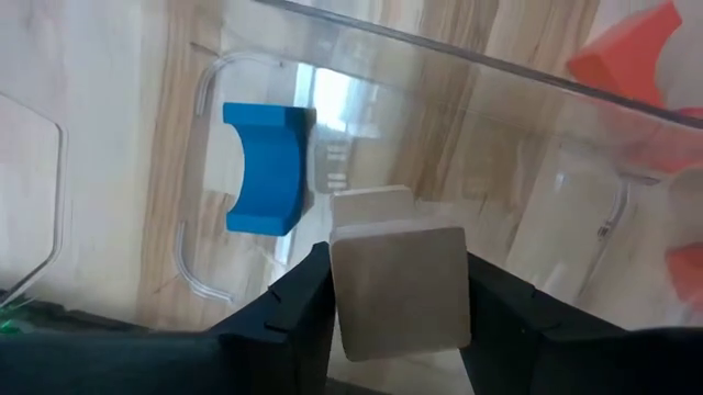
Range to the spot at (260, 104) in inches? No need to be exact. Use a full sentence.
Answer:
Along the camera's viewing axis, the spot at (260, 104) is 6 in out.
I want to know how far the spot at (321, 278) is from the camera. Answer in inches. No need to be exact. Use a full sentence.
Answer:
Measured from the camera, the spot at (321, 278) is 3 in away.
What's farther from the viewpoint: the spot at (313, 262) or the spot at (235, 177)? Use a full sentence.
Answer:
Comparing how far the spot at (313, 262) and the spot at (235, 177) are from the camera, the farther is the spot at (235, 177).
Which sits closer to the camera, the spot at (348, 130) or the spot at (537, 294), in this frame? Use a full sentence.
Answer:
Of the two, the spot at (348, 130) and the spot at (537, 294), the one nearest the camera is the spot at (537, 294).
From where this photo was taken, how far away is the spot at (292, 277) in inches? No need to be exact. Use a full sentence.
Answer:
The spot at (292, 277) appears at a camera distance of 3 in.
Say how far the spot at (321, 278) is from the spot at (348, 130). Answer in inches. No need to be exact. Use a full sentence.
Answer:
The distance of the spot at (321, 278) from the spot at (348, 130) is about 5 in.
